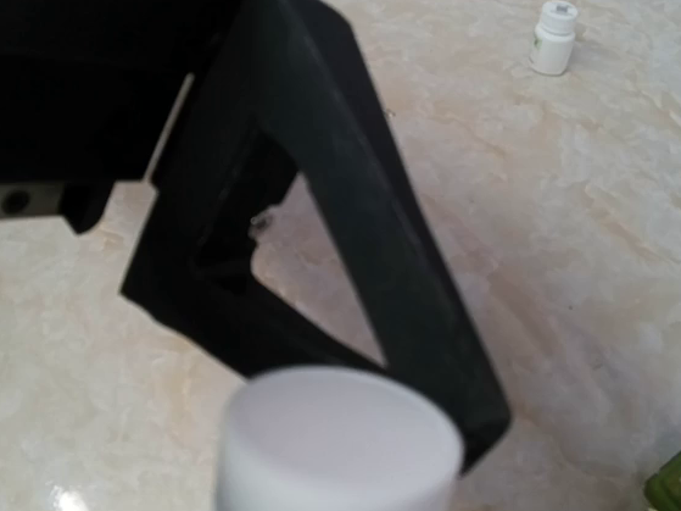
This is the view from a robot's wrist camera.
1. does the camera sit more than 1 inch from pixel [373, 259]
yes
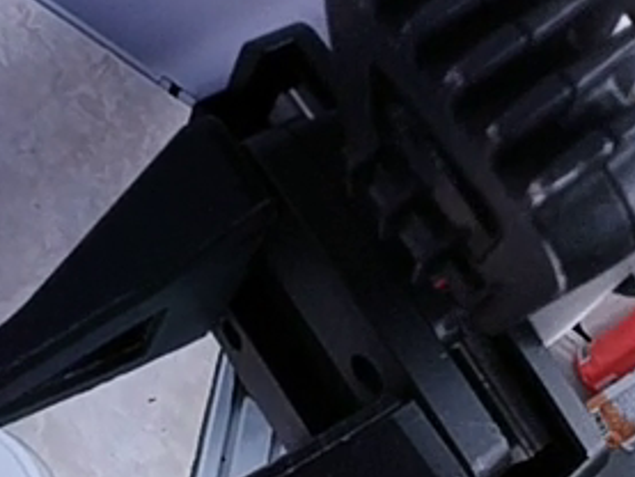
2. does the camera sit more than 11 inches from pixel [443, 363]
no
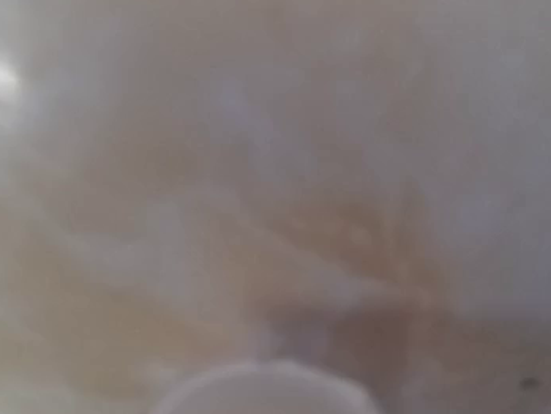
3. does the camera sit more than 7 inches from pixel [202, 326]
no
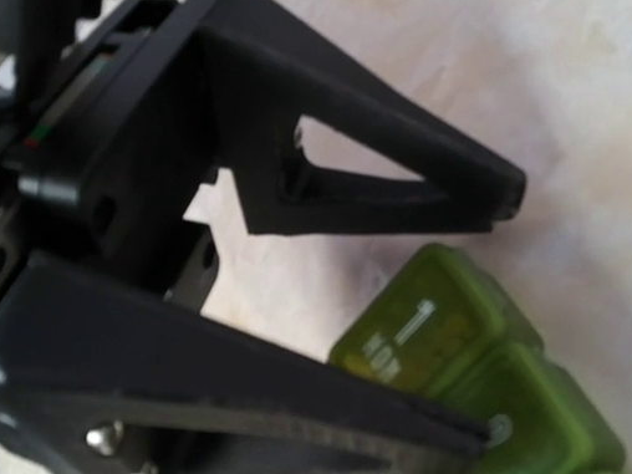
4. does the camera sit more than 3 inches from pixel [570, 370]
yes
